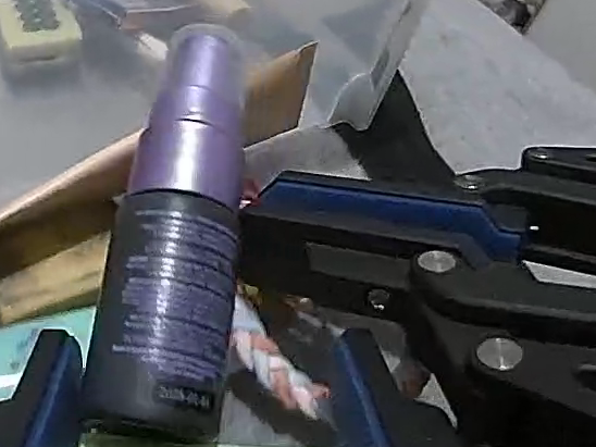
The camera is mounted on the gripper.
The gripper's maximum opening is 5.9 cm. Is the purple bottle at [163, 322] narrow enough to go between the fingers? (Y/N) Y
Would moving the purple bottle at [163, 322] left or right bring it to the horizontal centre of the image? Right
